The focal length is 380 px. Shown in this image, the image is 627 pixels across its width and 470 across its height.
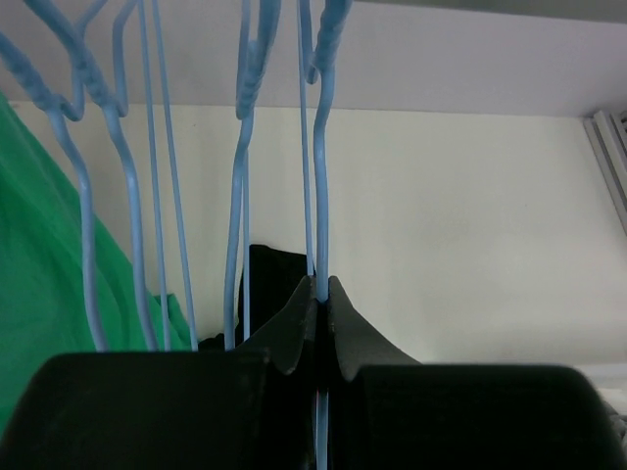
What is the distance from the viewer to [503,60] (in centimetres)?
56.0

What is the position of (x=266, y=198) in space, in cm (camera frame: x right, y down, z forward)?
(-7.7, -5.6, 57.2)

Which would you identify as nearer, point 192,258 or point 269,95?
point 192,258

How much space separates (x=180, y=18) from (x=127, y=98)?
0.18 metres

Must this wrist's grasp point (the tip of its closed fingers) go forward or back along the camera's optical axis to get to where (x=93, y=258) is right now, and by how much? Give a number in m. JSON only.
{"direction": "forward", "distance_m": 0.176}

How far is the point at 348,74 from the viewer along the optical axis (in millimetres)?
565

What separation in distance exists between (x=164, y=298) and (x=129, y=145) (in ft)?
0.80

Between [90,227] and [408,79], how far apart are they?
0.48m

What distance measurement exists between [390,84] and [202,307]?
434 mm

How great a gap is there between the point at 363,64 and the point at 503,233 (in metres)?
0.35

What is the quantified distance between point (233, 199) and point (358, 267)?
0.21 m

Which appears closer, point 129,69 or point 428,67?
point 129,69

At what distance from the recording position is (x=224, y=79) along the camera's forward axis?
1.813 feet

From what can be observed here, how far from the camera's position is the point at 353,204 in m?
0.59

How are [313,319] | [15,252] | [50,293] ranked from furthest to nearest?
[50,293] → [15,252] → [313,319]

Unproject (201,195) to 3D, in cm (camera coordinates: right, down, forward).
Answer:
(-17.0, -5.8, 55.6)

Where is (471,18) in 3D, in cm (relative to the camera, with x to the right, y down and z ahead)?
(19.5, -27.7, 48.2)

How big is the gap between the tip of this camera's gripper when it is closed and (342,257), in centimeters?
41.5

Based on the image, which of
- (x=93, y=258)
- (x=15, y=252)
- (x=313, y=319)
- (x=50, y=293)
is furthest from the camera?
(x=93, y=258)

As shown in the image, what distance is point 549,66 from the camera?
1.903 ft

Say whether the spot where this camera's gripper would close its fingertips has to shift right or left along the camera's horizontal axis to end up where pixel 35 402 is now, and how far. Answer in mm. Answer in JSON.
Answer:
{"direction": "left", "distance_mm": 25}

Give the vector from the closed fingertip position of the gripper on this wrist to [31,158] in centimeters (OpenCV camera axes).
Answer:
(-20.5, -7.4, 12.0)

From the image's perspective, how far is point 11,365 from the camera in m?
0.25

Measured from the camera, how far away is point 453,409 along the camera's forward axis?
0.03m

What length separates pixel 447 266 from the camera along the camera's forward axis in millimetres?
586

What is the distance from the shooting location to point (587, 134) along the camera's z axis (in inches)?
28.34

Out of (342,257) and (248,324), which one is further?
(342,257)
